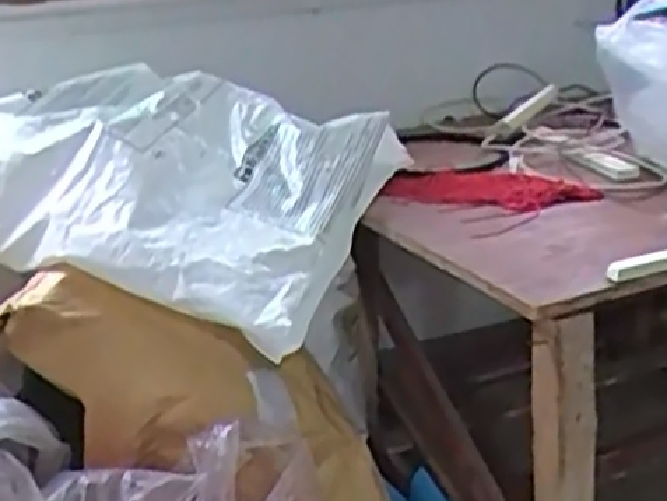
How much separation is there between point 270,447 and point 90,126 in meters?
0.527

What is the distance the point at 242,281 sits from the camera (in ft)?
3.990

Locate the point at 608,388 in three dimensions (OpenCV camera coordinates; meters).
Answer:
(0.549, 0.275, 1.900)

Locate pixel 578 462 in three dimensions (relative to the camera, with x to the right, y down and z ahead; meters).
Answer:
(0.313, 0.271, 1.218)

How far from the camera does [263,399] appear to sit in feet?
4.351

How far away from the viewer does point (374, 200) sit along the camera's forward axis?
1.384m

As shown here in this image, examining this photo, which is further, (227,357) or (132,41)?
(132,41)

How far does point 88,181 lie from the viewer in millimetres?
1274

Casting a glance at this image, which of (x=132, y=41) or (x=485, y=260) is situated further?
(x=132, y=41)

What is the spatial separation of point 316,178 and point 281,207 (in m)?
0.066

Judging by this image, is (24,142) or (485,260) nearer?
(485,260)

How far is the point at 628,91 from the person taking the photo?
1715 millimetres

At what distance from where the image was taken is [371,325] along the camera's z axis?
185.7cm

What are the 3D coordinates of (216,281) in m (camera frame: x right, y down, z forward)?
(-0.145, 0.039, 1.169)

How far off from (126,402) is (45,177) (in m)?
0.334

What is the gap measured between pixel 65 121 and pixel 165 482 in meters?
0.575

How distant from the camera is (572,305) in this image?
3.483ft

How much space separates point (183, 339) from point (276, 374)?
160mm

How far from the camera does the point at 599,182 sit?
4.688 feet

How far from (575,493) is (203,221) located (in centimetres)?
59.9

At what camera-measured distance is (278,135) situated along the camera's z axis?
1418 mm

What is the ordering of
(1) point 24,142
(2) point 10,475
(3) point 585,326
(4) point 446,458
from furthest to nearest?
(4) point 446,458, (1) point 24,142, (3) point 585,326, (2) point 10,475

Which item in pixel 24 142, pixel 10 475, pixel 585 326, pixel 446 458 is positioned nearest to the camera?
pixel 10 475
